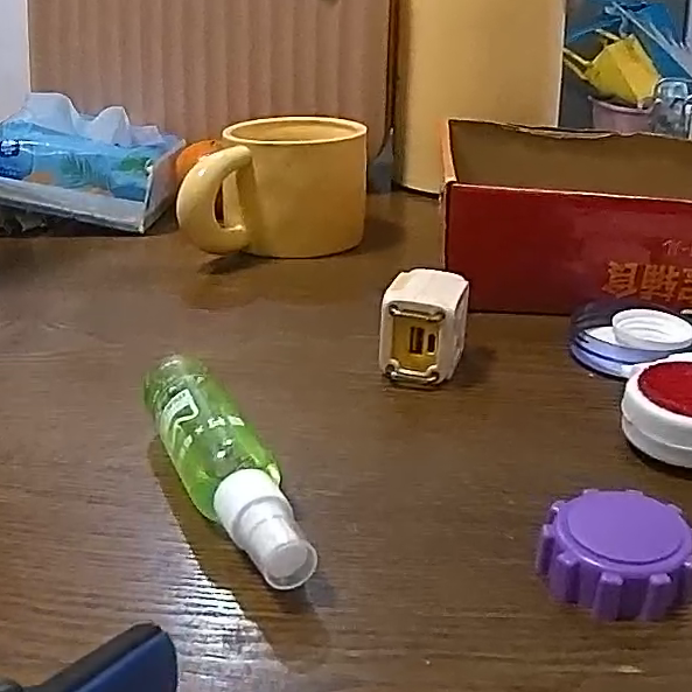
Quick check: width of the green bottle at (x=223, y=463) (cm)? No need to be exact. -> 3 cm.
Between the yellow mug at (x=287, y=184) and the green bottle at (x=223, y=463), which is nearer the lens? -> The green bottle.
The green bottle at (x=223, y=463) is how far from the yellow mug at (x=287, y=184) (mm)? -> 286 mm.
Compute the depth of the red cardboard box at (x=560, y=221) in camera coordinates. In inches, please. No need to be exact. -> 18 in.
